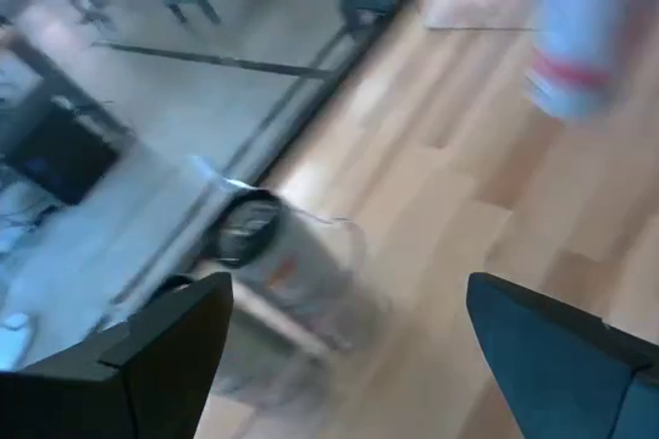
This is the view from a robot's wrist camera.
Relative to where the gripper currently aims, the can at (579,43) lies 137 mm right and 76 mm up.
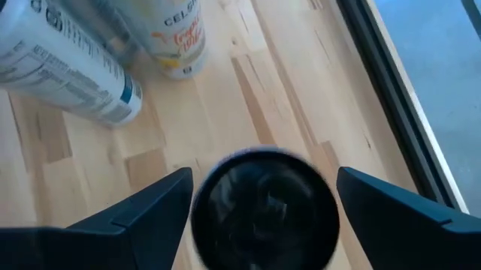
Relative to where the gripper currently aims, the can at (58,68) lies 111 mm left and 44 mm up.
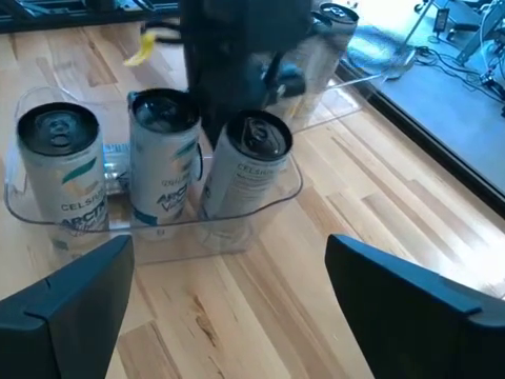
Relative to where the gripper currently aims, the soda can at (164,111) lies 40 mm left and 20 mm up.
